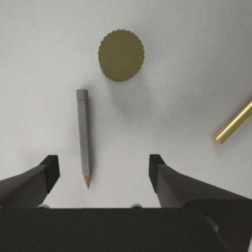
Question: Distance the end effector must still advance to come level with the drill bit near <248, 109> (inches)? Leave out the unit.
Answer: 1.0

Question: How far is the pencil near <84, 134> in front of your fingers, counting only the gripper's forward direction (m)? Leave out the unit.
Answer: 0.016

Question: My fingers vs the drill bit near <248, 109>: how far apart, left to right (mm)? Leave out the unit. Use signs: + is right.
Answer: 126

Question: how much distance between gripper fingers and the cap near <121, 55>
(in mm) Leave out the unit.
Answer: 83

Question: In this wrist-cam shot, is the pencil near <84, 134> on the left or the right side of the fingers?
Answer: left

